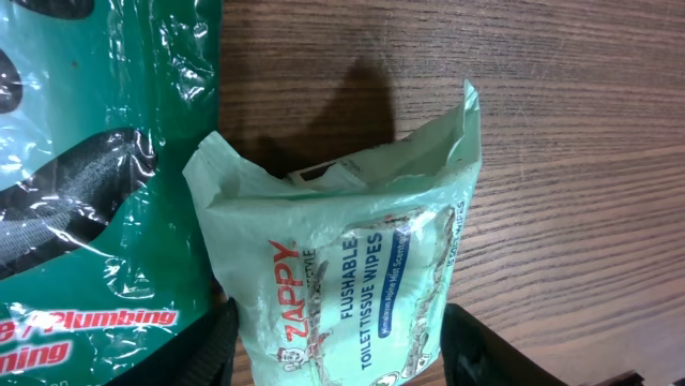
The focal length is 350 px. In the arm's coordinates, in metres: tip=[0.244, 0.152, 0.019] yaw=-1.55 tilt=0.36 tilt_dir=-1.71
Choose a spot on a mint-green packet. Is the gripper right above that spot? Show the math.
Mint-green packet: at (332, 240)
Where the gripper would land: (338, 318)
Error right in the picture: about -0.002 m
Error up in the picture: about 0.029 m
Picture right, in the arm's axes = (cos(yaw), sin(yaw)) = (cos(-1.55), sin(-1.55)) = (0.021, -1.000)
Picture up, in the arm's axes = (-sin(yaw), cos(yaw)) = (1.000, 0.021)
Move = error right * picture right + error up * picture up = -0.002 * (0.021, -1.000) + 0.029 * (1.000, 0.021) = (0.029, 0.003) m
Target = tip + move = (0.244, 0.152) + (0.029, 0.003) = (0.273, 0.155) m
Length of the move = sqrt(0.029^2 + 0.003^2) = 0.029 m
Lined up (within 0.02 m)? 0.029 >= 0.02, so no
